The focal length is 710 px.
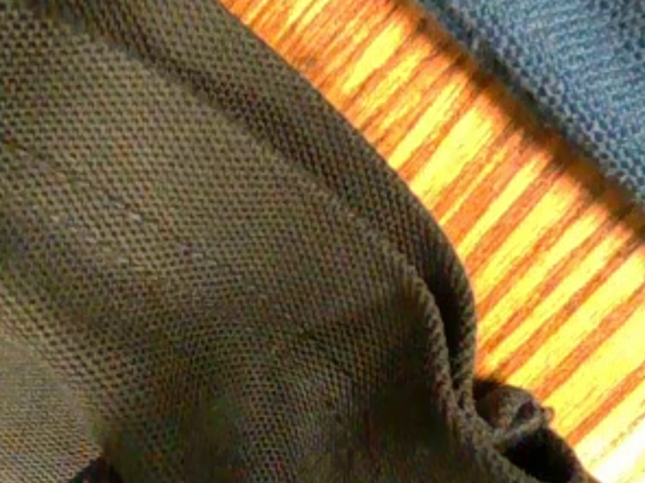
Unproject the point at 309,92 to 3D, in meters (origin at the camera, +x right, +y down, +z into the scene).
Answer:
(-0.001, -0.016, 0.077)

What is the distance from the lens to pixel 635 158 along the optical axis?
0.07 meters

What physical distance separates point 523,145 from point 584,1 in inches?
0.68

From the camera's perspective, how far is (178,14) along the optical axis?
0.07m

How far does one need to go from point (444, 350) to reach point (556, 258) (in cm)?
1.8

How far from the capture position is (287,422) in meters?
0.09

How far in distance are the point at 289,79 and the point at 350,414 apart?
0.133 ft

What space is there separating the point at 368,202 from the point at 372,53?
1.7cm

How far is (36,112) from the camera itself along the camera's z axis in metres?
0.07

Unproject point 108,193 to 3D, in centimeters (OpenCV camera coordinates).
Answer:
(-2.3, -0.5, 7.8)

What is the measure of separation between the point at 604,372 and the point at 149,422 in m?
0.06

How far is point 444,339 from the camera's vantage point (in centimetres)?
8.3

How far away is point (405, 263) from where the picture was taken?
0.08m

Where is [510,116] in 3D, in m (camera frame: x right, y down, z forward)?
(0.022, -0.014, 0.080)

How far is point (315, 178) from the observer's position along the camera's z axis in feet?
0.26

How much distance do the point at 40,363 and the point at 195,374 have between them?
0.02 metres

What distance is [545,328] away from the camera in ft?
0.29

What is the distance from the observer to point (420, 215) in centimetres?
7.9
